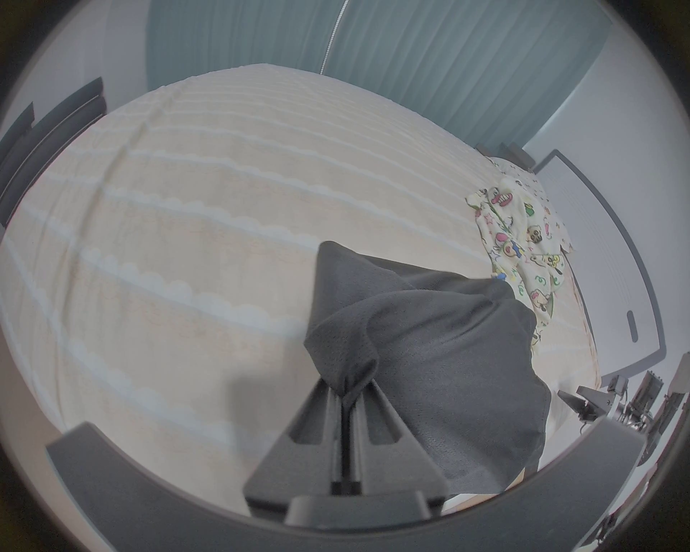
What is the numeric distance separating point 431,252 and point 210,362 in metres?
0.239

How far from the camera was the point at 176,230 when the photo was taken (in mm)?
123

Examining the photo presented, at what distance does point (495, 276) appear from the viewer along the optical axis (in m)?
0.241

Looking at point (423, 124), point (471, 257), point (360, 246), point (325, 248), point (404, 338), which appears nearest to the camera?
point (404, 338)

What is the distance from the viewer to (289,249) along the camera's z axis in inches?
5.95

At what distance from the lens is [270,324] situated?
12.0cm

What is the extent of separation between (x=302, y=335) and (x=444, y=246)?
0.212 meters

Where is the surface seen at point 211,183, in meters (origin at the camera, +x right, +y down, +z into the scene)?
(-0.136, -0.095, 0.155)

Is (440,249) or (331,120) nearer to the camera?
(440,249)

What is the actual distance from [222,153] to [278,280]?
18.9 centimetres

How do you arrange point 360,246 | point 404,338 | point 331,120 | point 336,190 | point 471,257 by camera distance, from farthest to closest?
point 331,120 → point 471,257 → point 336,190 → point 360,246 → point 404,338

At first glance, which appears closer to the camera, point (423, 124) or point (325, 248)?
point (325, 248)

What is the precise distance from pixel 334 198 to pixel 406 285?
12.4 cm

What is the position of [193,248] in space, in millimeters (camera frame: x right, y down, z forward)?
(-119, -21, 122)

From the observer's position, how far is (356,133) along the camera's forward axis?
1.037 ft

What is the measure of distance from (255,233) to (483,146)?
1942 millimetres

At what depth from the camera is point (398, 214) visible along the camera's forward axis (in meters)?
0.226

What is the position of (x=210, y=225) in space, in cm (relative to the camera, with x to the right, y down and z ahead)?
(-11.4, -4.3, 13.6)

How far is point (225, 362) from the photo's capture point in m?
0.099

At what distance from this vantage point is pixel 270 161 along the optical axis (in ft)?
0.643

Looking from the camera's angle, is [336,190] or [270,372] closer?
[270,372]

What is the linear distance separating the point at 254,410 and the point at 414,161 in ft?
1.492

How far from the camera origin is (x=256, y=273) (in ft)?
0.434
